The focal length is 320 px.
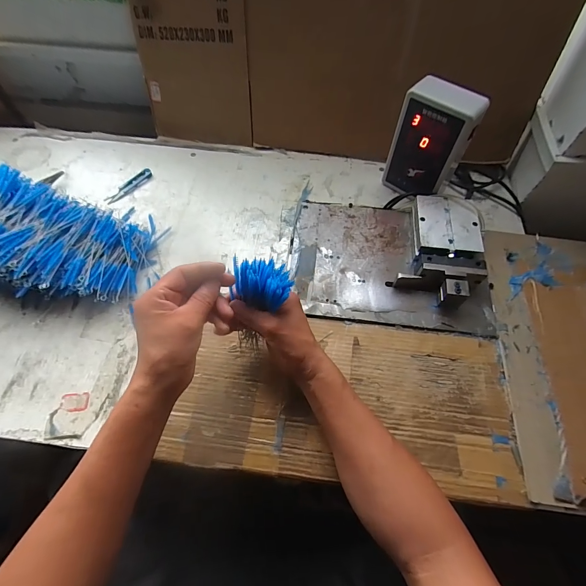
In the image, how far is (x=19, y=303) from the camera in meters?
0.51

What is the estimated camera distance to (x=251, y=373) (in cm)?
45.3

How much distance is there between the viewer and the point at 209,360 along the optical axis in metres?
0.47

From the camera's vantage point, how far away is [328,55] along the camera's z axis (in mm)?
580

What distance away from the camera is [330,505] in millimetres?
494

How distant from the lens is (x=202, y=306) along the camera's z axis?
0.34 meters

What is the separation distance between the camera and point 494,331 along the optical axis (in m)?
0.48

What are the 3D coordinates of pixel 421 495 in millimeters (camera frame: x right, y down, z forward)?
(132, 208, 331)

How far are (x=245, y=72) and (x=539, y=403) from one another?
0.73 m

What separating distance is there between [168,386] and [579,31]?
771 mm

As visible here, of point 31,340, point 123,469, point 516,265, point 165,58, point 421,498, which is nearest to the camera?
point 123,469

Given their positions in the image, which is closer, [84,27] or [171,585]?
[171,585]

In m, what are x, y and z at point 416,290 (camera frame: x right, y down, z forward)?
(0.193, -0.004, 0.508)

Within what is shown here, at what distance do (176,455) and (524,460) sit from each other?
0.43 meters

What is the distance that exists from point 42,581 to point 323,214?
554 millimetres

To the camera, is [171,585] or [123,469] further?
[171,585]

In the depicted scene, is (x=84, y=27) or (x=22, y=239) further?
(x=84, y=27)

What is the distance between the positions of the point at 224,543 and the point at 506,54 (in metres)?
0.88

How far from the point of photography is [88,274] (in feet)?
1.57

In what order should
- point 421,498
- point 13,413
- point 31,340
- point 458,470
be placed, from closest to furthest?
point 421,498
point 458,470
point 13,413
point 31,340

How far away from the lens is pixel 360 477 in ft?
1.16

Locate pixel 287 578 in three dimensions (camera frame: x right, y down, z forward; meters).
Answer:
(-0.007, 0.394, 0.448)

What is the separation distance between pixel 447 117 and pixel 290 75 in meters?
0.31
